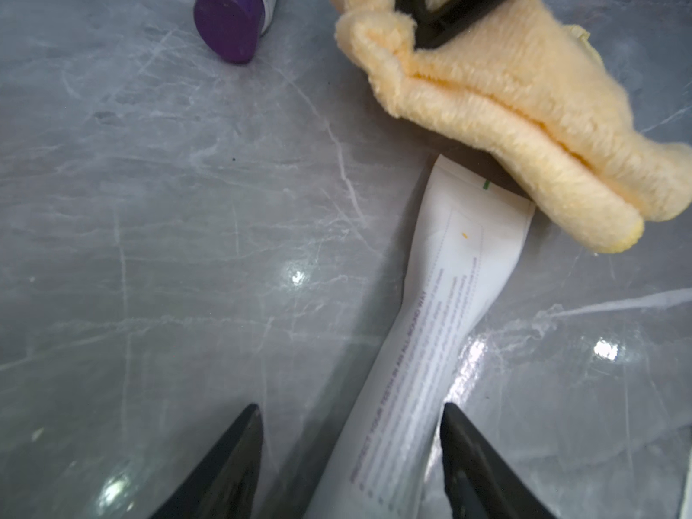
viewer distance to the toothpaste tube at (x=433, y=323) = 10.1 centimetres
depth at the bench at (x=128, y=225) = 11.3 centimetres
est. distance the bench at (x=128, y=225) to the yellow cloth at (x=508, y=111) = 14.5 centimetres
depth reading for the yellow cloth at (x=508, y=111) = 9.9 centimetres
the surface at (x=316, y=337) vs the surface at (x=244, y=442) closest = the surface at (x=244, y=442)
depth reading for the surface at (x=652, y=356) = 12.9 centimetres
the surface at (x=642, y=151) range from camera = 9.5 centimetres
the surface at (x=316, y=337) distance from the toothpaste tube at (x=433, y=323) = 4.3 centimetres
